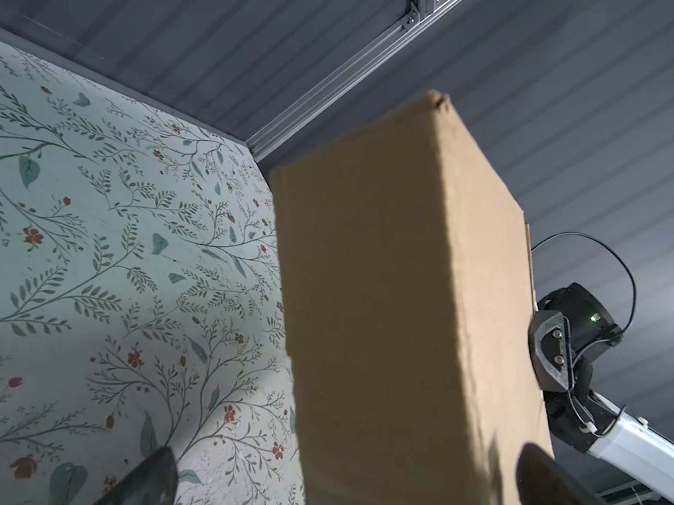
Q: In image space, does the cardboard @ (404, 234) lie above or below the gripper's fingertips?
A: above
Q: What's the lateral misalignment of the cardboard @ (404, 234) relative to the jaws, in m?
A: right by 0.015 metres
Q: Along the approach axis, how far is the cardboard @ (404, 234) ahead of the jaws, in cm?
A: 1.3 centimetres
